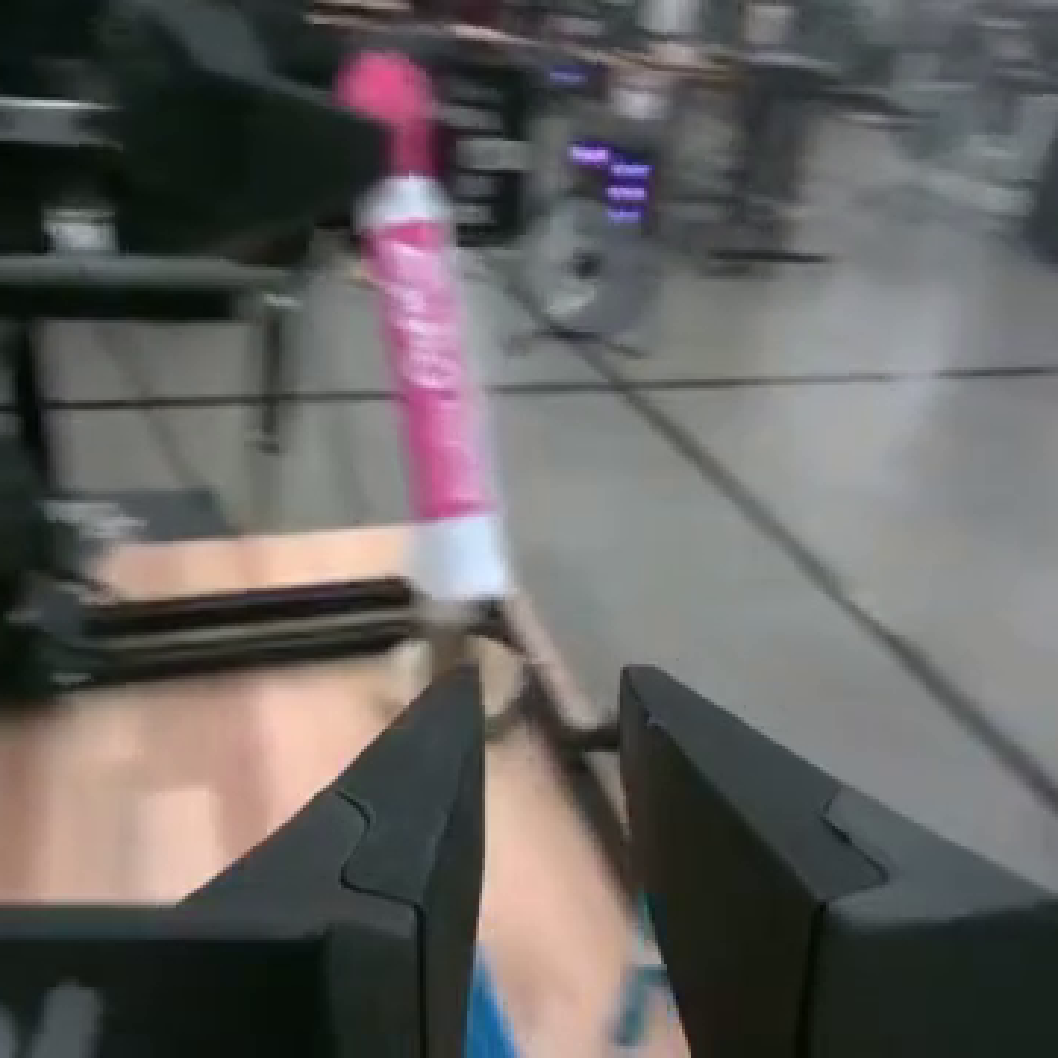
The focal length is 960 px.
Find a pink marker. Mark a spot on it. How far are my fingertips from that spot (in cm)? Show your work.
Where the fingertips would meet: pixel (550, 695), depth ≈ 10.9 cm
Pink marker: pixel (412, 263), depth ≈ 21.1 cm
Forward = object depth − fingertip depth = 21.1 − 10.9 = 10.2 cm
Right of the fingertips ≈ -2.1 cm
Down from the fingertips ≈ -7.8 cm
Straight-line distance = √(forward² + right² + down²) = √(10.2² + (-2.1)² + (-7.8)²) = 13.0 cm
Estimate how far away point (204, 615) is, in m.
0.73
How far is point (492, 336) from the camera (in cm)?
369.7
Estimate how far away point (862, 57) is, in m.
4.83
